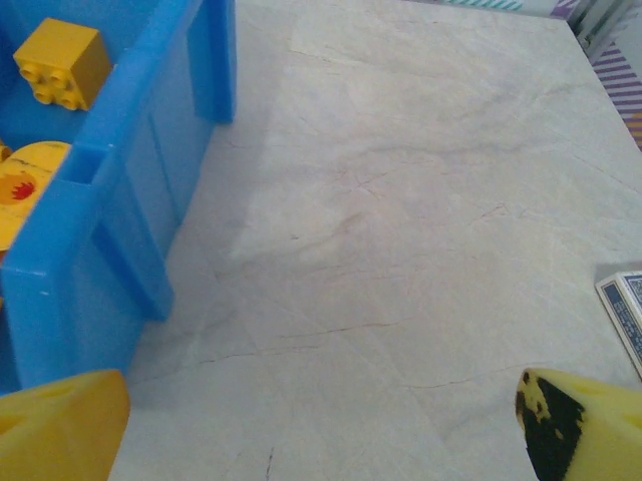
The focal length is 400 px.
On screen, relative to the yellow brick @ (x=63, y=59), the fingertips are lower.
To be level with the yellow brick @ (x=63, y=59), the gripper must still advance 18 cm.
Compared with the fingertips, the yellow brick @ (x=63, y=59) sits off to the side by 15 cm left.
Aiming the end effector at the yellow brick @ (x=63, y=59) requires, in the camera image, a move up.
